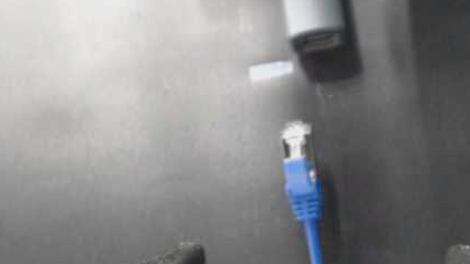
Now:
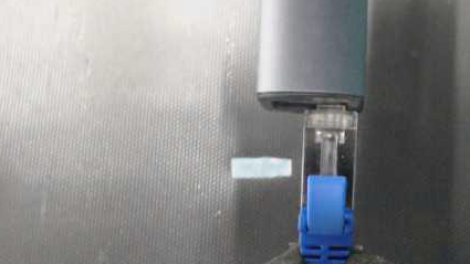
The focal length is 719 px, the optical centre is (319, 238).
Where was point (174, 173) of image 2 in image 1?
[208, 85]
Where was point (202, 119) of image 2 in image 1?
[224, 43]
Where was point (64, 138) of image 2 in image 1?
[126, 74]
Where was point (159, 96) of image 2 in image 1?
[190, 32]
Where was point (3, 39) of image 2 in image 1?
[73, 11]
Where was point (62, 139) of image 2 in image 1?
[125, 75]
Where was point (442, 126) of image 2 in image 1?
[402, 17]
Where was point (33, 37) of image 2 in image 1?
[94, 6]
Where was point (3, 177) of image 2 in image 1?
[87, 108]
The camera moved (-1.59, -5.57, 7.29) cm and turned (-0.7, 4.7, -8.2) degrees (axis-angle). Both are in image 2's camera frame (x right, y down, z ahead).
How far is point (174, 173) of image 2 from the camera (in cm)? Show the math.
Match in image 1: (208, 85)
Lens distortion: small
With the camera's turn undone = (208, 85) rotated by (0.7, -4.7, 8.2) degrees = (171, 55)
Parallax in y = 55 − 173 = -118 px
Pixels from centre = 55 − 238 = -183 px
Depth = (focal length × move down − pixels from centre × move ahead) ÷ parallax = (719 × (-5.57) − (-183) × 7.29) ÷ (-118) = (-4004.83 − (-1334.07)) ÷ (-118) = -2670.76 ÷ (-118) = 22.6 cm
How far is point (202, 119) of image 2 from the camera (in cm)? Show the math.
Match in image 1: (224, 43)
Lens distortion: small
With the camera's turn undone = (224, 43) rotated by (0.7, -4.7, 8.2) degrees = (193, 15)
Parallax in y = 15 − 119 = -104 px
Pixels from centre = 15 − 238 = -223 px
Depth = (focal length × move down − pixels from centre × move ahead) ÷ parallax = (719 × (-5.57) − (-223) × 7.29) ÷ (-104) = (-4004.83 − (-1625.67)) ÷ (-104) = -2379.16 ÷ (-104) = 22.9 cm
